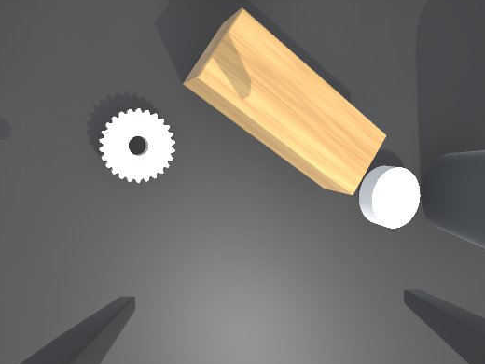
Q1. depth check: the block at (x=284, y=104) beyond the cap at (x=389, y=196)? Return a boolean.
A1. False

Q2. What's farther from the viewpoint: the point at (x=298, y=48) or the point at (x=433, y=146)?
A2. The more distant is the point at (x=433, y=146).

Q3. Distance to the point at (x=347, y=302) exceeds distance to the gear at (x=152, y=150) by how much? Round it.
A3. 0.08 m, approximately.

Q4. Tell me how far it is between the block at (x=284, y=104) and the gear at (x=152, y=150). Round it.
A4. Approximately 0.08 m.

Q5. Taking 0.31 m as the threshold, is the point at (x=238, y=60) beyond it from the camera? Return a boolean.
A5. False

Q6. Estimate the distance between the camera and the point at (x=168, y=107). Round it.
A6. 0.22 m from the camera.

